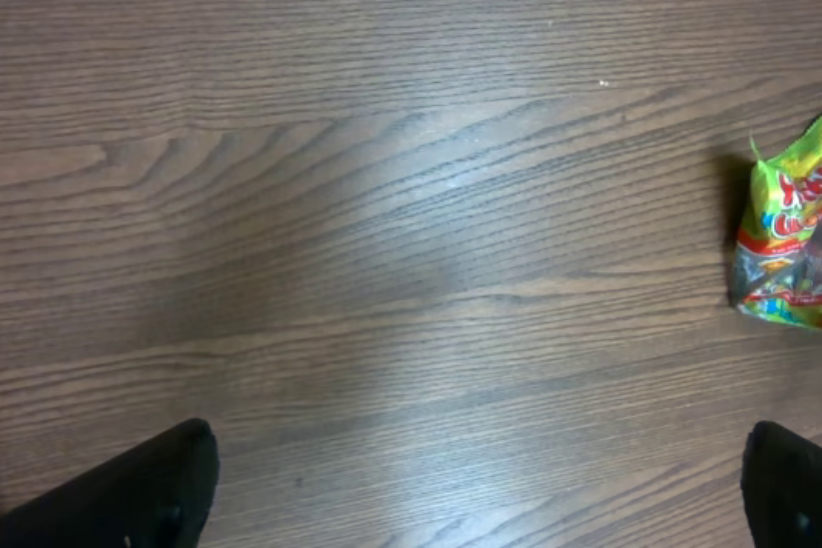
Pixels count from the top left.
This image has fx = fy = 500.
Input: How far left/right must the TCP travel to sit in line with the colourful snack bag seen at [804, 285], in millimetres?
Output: Around 252 millimetres to the right.
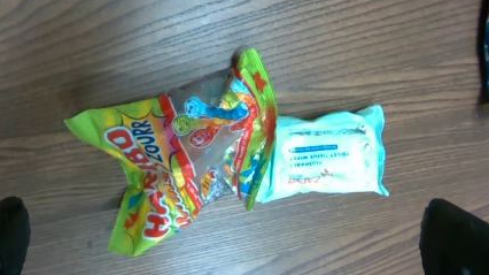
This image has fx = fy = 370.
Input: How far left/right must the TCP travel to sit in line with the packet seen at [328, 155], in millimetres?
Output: Around 98 millimetres to the right.
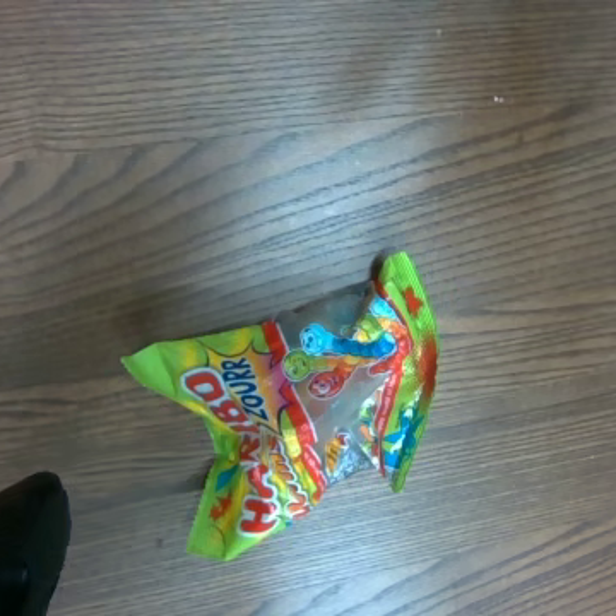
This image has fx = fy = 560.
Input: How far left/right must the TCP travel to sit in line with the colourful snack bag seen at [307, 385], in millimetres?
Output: Around 24 millimetres to the left.
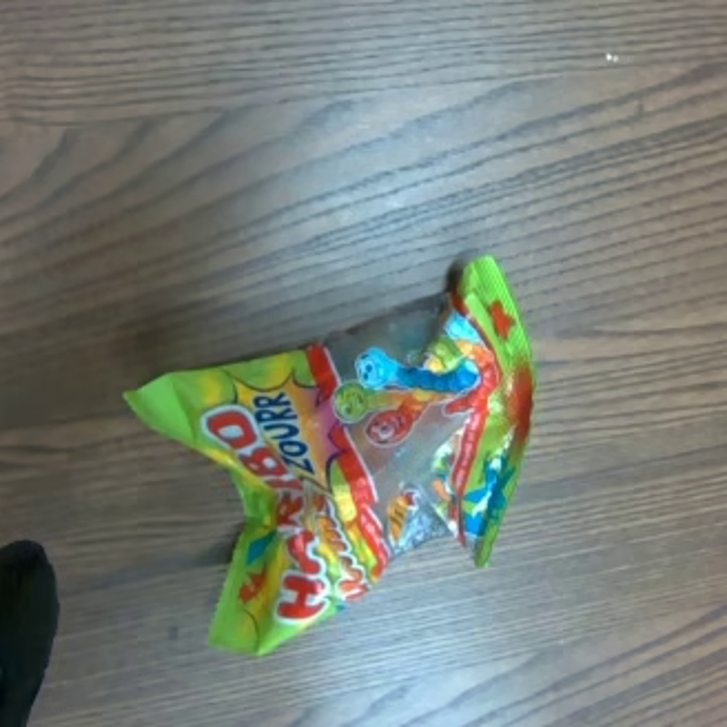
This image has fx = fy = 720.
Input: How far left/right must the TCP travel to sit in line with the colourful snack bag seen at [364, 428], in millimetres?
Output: Around 24 millimetres to the left.
